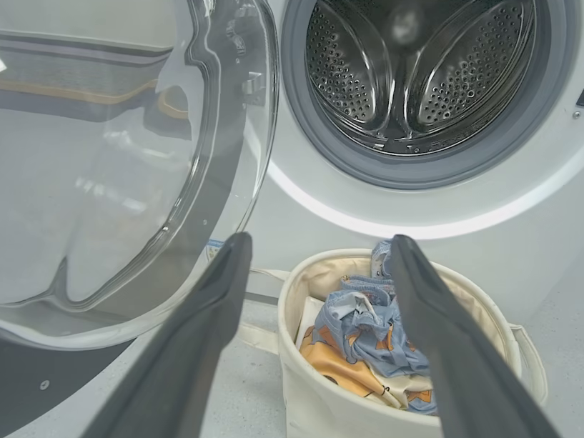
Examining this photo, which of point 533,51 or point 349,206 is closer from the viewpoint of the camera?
point 533,51

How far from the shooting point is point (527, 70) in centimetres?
38.0

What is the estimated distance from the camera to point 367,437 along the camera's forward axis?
0.416 metres

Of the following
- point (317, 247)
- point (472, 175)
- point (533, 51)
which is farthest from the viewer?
point (317, 247)

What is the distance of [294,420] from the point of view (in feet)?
1.558

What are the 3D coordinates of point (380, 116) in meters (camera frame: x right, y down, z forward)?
(0.130, -0.151, 0.501)

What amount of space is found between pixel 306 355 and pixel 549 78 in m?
0.447

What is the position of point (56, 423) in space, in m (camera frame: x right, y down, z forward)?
(-0.339, 0.296, 0.543)

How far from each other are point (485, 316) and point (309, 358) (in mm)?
248

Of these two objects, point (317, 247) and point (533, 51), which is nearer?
point (533, 51)

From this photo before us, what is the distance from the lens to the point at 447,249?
0.524 meters

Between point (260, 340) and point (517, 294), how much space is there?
0.425 metres

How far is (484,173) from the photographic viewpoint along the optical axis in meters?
0.458

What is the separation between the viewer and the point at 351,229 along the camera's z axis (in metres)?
0.546

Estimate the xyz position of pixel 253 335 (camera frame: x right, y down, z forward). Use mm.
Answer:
(-47, 147, 458)

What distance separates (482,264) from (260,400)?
1.352 ft

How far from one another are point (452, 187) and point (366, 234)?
147mm

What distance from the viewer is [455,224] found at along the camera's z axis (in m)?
0.510

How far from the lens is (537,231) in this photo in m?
0.467

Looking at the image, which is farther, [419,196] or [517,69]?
[419,196]

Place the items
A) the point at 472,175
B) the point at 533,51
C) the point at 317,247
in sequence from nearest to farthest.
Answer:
1. the point at 533,51
2. the point at 472,175
3. the point at 317,247

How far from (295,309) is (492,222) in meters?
0.310

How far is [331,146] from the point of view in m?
0.498
